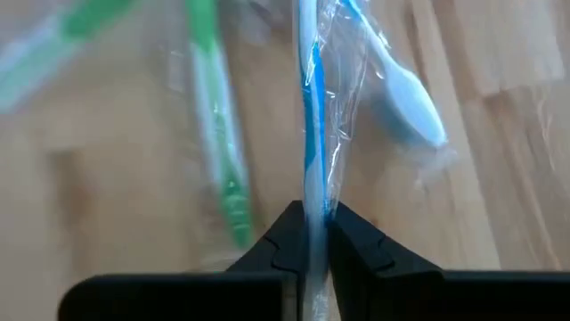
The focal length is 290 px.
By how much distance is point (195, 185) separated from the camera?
0.389 ft

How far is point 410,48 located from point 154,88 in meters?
0.107

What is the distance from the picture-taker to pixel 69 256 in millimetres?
121

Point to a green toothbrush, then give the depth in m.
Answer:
(218,152), 0.118 m

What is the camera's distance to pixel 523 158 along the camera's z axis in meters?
0.112

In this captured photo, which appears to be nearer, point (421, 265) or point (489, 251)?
point (421, 265)

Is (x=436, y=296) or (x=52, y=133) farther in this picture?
(x=52, y=133)

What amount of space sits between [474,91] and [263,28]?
8.9 cm

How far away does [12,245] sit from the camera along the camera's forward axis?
122mm

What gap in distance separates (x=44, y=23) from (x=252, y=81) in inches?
3.75

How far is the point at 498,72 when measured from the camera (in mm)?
114

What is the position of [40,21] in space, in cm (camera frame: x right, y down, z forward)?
(-10.9, -6.0, 12.5)

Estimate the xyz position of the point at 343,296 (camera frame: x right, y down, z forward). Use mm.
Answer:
(14, 37, 78)

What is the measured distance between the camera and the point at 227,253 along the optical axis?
0.117m

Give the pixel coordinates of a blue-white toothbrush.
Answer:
[311,116]

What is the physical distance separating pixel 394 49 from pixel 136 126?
4.36 inches

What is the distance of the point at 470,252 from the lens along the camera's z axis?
0.112 meters

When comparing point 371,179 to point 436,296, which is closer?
point 436,296

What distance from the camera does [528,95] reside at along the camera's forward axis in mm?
113
